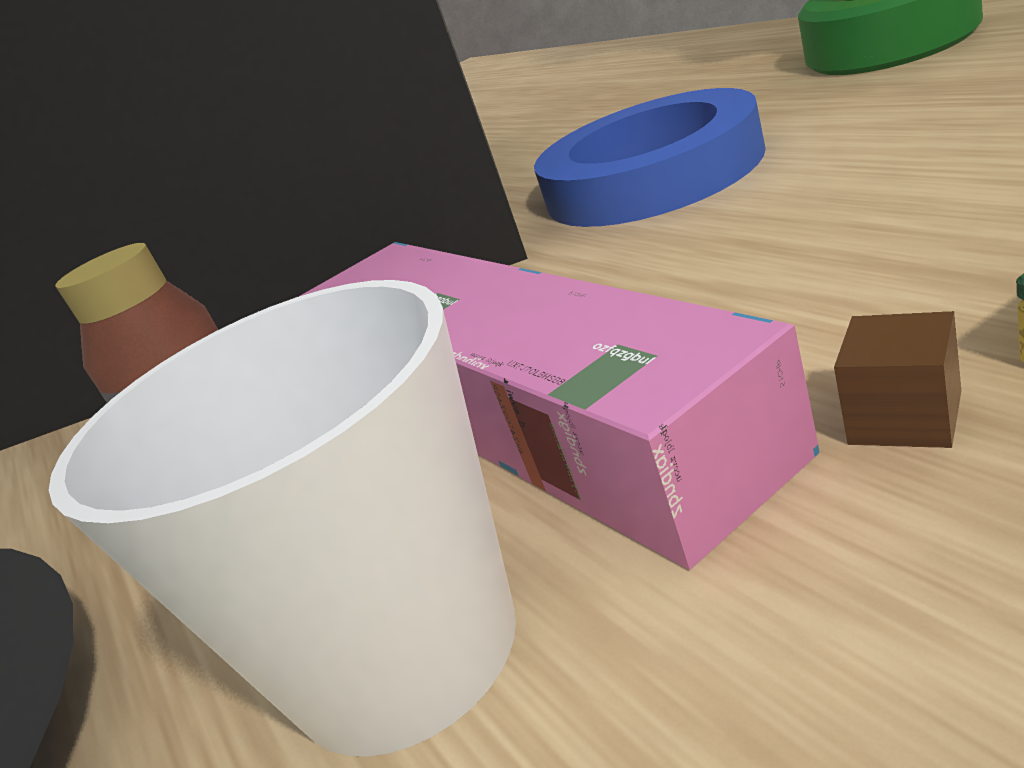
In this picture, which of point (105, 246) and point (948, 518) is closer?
point (948, 518)

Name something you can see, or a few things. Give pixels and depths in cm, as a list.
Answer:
- cup [322, 534]: 14.2 cm

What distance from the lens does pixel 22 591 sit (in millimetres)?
252

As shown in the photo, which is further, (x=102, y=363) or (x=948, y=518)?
(x=102, y=363)

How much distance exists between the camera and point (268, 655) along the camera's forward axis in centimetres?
15.7

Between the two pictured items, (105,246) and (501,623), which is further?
(105,246)

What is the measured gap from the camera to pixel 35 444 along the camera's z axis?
407 millimetres

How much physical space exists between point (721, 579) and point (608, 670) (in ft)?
0.109

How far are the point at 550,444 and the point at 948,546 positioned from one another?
9.3cm

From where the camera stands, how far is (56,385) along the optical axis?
0.403 metres

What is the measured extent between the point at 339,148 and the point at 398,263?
0.073 m

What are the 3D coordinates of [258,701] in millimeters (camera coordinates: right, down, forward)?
(-62, 77, 206)

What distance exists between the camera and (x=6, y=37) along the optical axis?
0.332 meters

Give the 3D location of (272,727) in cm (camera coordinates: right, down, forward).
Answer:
(-5.6, 8.0, 19.7)

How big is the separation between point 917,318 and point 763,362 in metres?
0.047

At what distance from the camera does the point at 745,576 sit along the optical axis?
0.617 feet

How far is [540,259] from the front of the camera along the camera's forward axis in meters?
0.390

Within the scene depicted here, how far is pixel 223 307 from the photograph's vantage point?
0.393 metres
